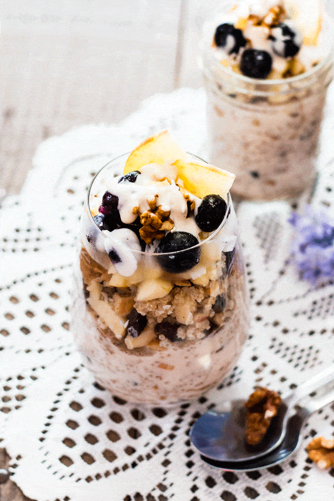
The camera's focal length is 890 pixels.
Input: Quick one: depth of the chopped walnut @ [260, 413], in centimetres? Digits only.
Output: 40.0
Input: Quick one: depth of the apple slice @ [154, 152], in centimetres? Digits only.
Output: 36.2
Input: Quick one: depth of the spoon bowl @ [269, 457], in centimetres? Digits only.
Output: 39.2
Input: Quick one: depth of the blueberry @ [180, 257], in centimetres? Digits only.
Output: 33.6
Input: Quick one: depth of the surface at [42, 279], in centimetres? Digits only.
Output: 45.8
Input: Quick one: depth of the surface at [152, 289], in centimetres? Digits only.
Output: 34.0
